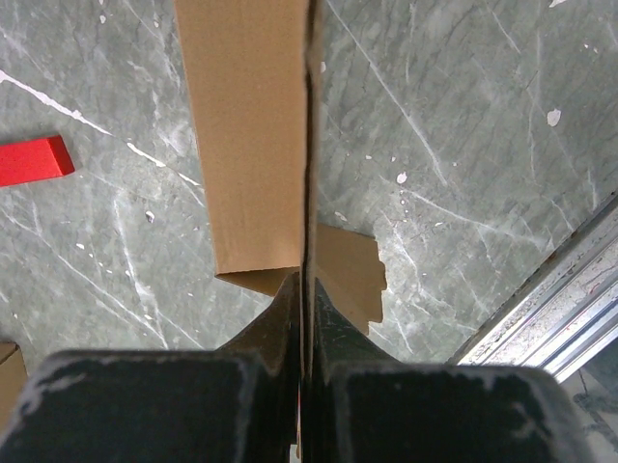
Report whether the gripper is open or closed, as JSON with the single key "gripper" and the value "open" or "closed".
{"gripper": "closed"}
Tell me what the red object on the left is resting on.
the grey marbled floor
closer to camera: the red block at pixel <34, 159> or the surface at <273, 335>?
The nearer one is the surface at <273, 335>.
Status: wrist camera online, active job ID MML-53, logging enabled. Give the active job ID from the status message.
MML-53
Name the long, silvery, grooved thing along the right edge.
a metal track
